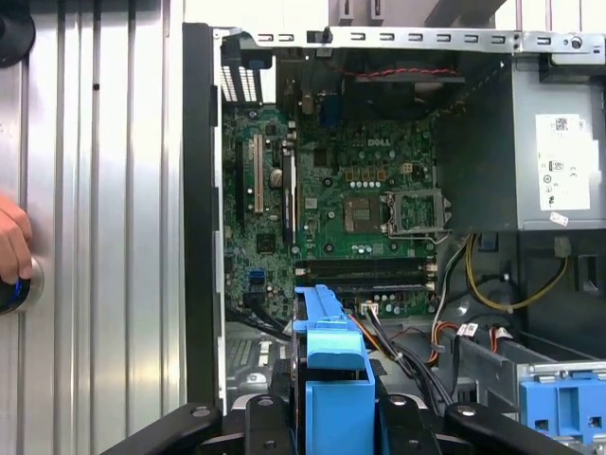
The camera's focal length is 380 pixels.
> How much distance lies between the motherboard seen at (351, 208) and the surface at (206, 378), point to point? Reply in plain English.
The straight-line distance between the motherboard seen at (351, 208) and the surface at (206, 378) is 246 millimeters.
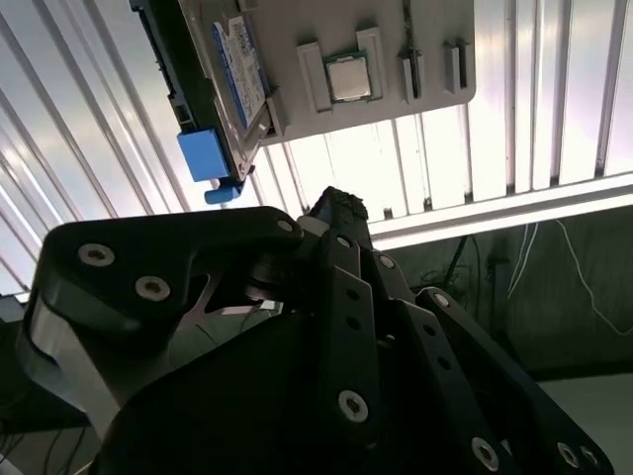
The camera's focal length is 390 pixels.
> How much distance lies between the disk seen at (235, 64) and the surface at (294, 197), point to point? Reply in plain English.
The straight-line distance between the disk seen at (235, 64) and the surface at (294, 197) is 171 millimeters.
